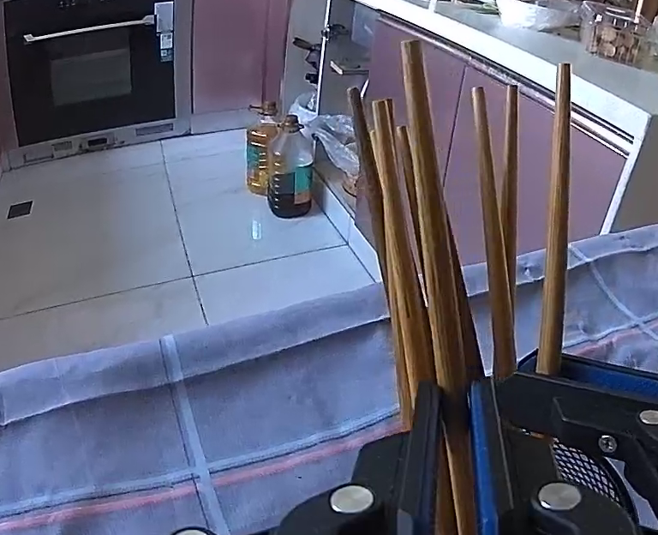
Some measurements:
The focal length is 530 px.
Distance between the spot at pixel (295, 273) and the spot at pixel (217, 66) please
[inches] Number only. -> 45.6
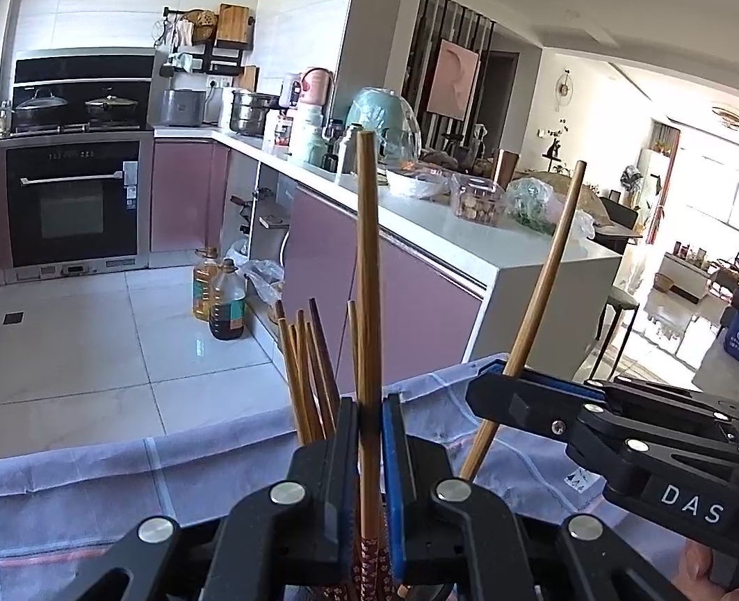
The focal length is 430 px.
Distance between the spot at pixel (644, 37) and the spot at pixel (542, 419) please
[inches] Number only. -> 171.8
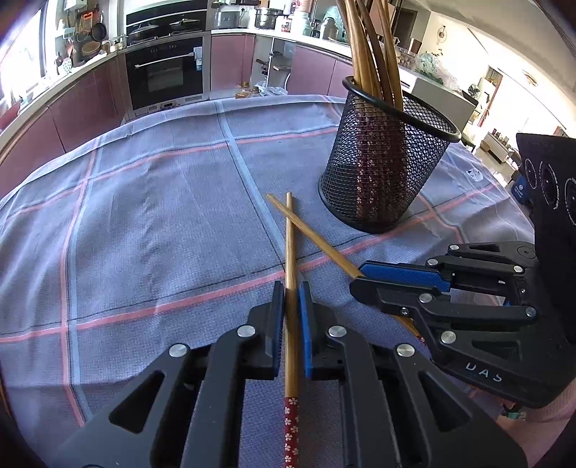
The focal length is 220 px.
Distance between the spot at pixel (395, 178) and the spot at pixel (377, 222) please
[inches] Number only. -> 1.7
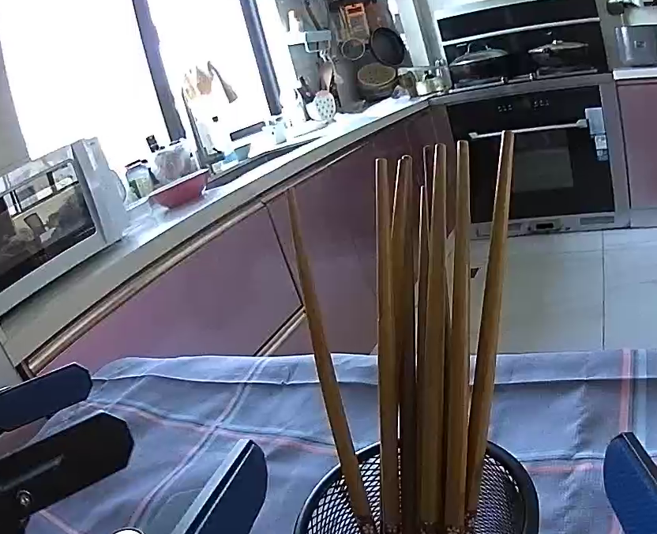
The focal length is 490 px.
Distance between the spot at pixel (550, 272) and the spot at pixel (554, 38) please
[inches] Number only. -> 50.1
